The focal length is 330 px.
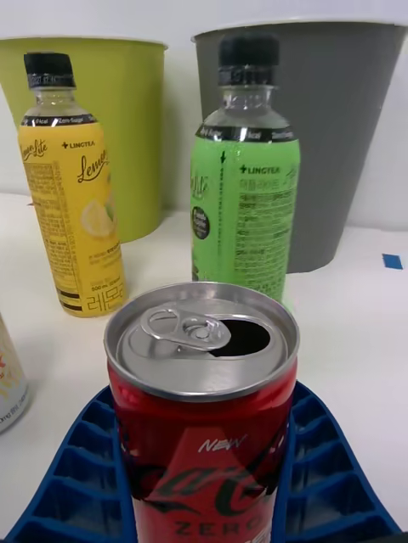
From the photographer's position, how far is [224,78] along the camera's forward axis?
168 mm

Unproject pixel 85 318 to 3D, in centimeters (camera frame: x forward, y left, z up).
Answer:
(30.5, 10.8, -4.3)

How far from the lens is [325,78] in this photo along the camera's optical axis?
0.266 m

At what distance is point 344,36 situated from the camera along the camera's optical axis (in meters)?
0.249

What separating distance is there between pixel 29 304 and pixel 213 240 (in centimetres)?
22.8

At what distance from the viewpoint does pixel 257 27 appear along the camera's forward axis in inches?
10.00

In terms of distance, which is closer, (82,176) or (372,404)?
(372,404)

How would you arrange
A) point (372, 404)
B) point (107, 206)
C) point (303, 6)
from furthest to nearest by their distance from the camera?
1. point (303, 6)
2. point (107, 206)
3. point (372, 404)

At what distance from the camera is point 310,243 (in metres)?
0.358

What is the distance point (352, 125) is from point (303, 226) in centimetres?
10.1

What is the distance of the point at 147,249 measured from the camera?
435mm

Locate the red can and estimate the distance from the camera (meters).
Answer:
(204, 399), 0.086 meters

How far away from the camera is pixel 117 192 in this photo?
16.00 inches

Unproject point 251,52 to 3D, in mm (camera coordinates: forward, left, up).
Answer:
(157, -23, 105)

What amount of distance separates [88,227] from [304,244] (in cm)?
22.0

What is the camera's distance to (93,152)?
0.245 meters

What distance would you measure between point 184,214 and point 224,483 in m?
0.475

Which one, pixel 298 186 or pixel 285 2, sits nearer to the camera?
pixel 298 186
